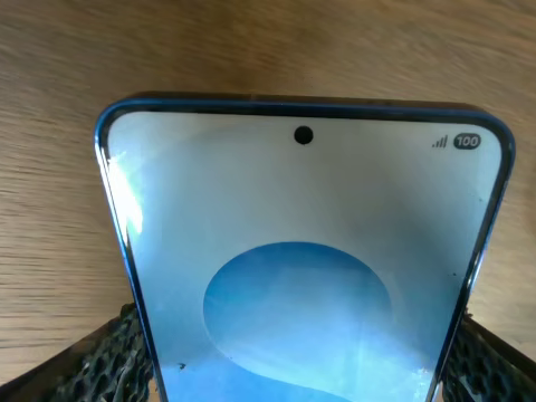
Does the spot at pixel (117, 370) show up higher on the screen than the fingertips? No.
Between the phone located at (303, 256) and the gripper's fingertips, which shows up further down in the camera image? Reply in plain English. In the camera image, the gripper's fingertips appear further down.
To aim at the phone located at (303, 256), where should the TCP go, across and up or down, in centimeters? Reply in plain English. Pointing the fingers straight at the phone located at (303, 256) calls for a shift of 0.0 centimetres right and 3.0 centimetres up.
